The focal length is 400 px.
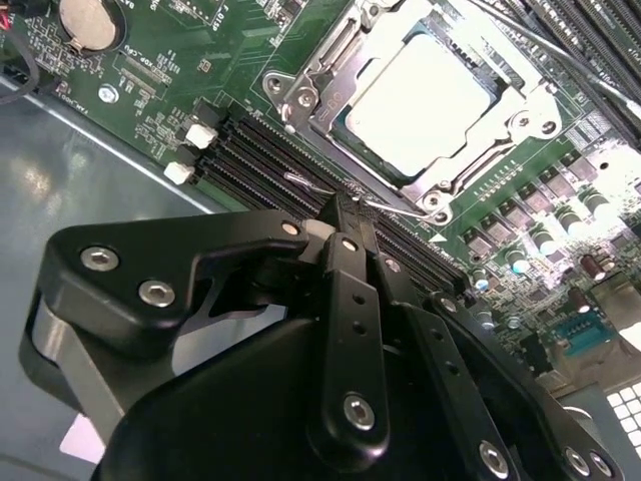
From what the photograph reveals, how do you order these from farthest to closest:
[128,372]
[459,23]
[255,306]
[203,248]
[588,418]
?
[588,418], [459,23], [255,306], [203,248], [128,372]

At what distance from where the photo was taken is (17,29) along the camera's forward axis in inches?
5.93

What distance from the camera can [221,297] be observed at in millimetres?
104

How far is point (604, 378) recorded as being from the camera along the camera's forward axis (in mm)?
198

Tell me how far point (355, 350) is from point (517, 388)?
0.045 meters

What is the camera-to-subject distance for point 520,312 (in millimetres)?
216

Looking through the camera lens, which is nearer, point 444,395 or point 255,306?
point 444,395

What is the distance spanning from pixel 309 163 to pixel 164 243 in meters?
0.099

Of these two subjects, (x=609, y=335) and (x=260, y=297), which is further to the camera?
(x=609, y=335)

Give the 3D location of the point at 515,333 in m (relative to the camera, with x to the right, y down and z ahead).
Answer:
(0.112, 0.054, 0.226)

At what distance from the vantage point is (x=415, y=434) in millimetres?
71

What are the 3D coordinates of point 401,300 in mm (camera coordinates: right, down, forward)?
(22, 17, 107)

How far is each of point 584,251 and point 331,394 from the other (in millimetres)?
178

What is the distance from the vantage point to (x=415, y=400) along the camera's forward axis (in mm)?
79

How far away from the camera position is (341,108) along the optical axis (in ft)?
0.496

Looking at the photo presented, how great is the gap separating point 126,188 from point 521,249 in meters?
0.181

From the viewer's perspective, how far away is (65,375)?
0.233 ft
